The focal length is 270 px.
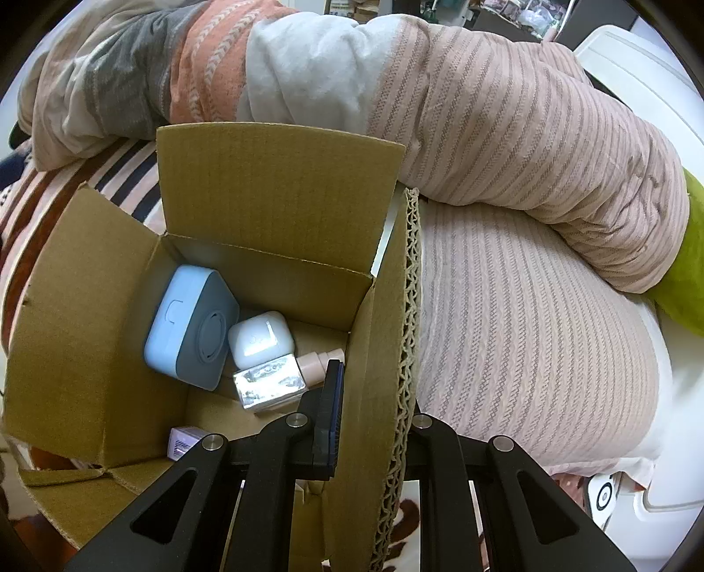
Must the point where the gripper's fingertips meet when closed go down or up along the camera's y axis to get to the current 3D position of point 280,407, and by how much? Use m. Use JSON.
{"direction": "down", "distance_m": 0.050}

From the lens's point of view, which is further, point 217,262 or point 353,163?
point 217,262

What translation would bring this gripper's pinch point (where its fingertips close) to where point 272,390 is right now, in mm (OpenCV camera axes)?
(-61, 31, 59)

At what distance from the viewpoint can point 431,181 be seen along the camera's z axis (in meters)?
0.243

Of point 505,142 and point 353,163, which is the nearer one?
point 353,163

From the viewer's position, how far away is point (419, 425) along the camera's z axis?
7.6 centimetres

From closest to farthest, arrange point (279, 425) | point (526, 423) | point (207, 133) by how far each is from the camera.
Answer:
point (279, 425) < point (207, 133) < point (526, 423)

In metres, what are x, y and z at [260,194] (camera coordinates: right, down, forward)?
(-0.045, -0.051, 0.121)

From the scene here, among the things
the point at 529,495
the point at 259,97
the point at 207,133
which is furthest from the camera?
the point at 259,97

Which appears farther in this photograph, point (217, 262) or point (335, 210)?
point (217, 262)

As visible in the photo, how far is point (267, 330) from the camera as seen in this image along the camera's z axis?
21.1 cm

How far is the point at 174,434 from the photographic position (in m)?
0.152

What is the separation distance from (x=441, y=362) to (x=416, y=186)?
179 millimetres

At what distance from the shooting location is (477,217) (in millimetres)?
255

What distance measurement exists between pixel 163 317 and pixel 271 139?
0.126 metres

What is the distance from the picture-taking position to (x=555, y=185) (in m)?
0.171

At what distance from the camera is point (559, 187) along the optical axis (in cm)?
17.1

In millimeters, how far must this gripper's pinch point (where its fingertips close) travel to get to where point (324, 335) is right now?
102

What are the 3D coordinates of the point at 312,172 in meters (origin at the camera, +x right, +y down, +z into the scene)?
(-0.018, -0.057, 0.112)

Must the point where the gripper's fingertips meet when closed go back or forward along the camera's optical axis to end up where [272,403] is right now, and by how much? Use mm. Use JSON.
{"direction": "forward", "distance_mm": 58}

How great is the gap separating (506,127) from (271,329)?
0.250m

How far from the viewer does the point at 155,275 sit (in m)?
0.140

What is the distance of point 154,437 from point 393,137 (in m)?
0.306

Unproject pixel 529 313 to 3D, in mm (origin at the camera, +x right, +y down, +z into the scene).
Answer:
(139, 12, 180)

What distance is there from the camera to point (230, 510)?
0.054 m

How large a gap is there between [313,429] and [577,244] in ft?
1.100

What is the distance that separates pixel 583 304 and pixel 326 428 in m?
0.249
